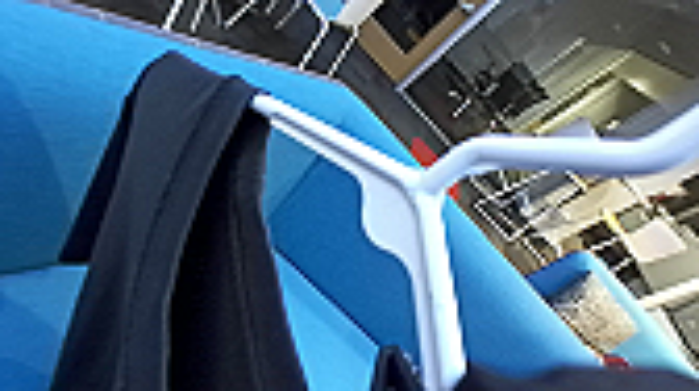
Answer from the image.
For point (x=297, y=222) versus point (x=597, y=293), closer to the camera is point (x=297, y=222).
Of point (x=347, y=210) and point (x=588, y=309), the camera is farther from point (x=588, y=309).
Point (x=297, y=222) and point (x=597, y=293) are 141cm apart.
